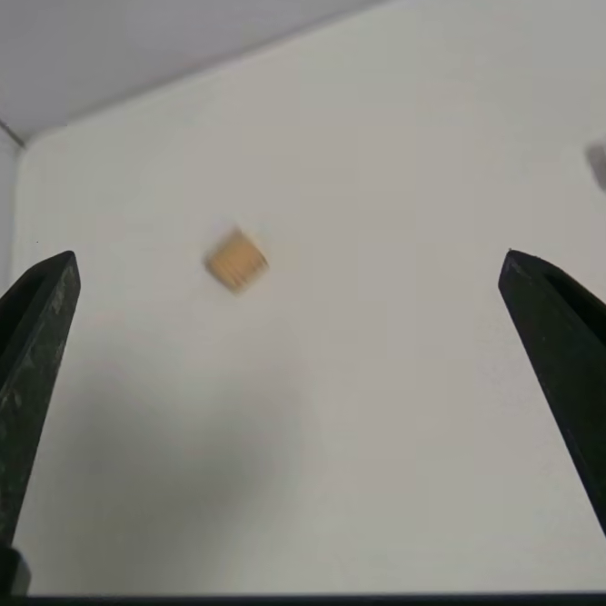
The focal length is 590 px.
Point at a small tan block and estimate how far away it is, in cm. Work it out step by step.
Pixel: (237, 262)
Endpoints: (216, 279), (255, 241)
Apparent size = √((255 - 216)² + (279 - 241)²) = 54 px
Physical size ≈ 3.6 cm
Depth = focal length · physical size / apparent size = 590 · 3.6 / 54 = 39.3 cm
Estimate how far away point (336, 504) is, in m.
0.321
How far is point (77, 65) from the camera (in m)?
0.492
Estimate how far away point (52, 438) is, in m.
0.404
